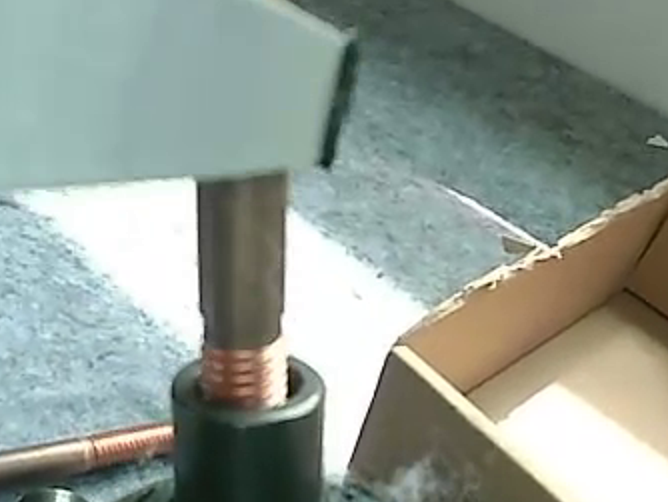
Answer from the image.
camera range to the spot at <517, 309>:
10.7 in
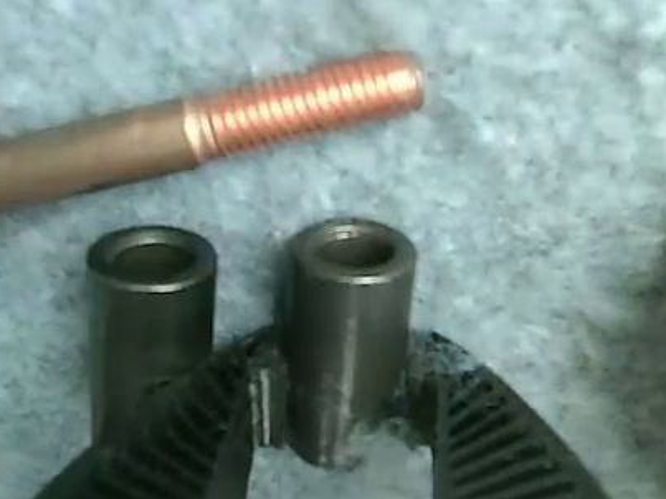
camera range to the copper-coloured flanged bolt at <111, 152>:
3.8 in
